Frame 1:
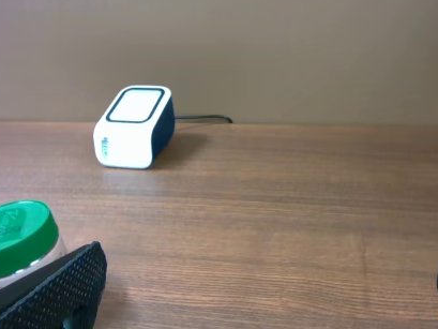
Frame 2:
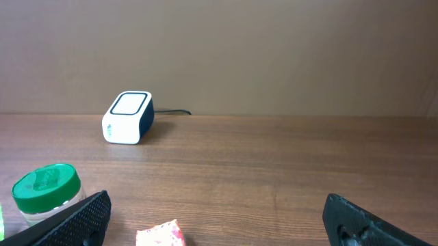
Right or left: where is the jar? Left
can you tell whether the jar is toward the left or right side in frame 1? Left
